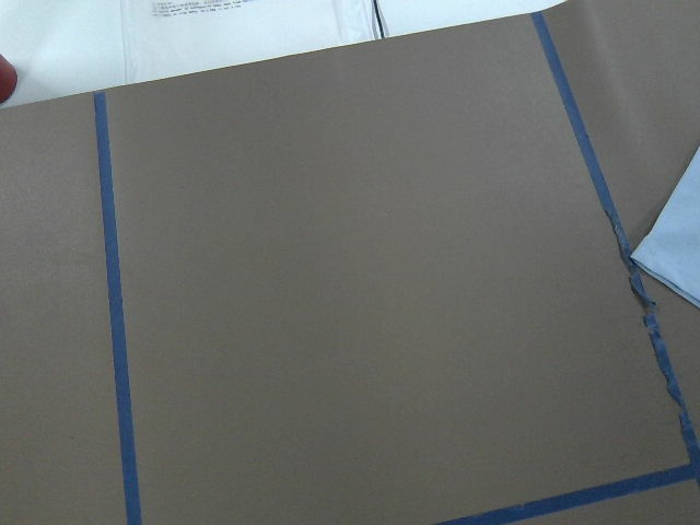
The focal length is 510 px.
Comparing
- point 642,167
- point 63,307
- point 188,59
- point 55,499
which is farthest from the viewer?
point 188,59

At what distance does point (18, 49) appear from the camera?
1.929 ft

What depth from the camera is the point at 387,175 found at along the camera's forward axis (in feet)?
1.410

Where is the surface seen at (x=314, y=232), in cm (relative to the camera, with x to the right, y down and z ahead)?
(-3.0, -2.7, 41.7)

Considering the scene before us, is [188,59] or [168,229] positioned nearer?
[168,229]

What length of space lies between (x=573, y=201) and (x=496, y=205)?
6.5 cm

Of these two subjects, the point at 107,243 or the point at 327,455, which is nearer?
the point at 327,455

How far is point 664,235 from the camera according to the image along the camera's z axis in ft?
1.348

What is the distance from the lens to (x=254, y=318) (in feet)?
1.304

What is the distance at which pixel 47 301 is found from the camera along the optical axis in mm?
402

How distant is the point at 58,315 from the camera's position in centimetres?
39.9

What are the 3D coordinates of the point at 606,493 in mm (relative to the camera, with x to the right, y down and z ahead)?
(183, 163, 362)

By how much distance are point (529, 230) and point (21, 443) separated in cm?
42.3

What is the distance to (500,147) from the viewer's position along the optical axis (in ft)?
1.432

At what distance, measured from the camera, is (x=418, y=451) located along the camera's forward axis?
1.215 ft

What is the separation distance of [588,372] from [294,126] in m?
0.311

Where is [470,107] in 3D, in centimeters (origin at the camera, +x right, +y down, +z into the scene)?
(10.6, -13.9, 44.7)

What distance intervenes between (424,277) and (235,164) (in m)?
0.186

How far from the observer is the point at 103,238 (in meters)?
0.416

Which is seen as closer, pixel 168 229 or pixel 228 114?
pixel 168 229

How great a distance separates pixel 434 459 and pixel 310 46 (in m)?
0.462

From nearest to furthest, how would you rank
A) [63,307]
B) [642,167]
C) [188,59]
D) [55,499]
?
[55,499] → [63,307] → [642,167] → [188,59]

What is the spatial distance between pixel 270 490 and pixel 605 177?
365 mm
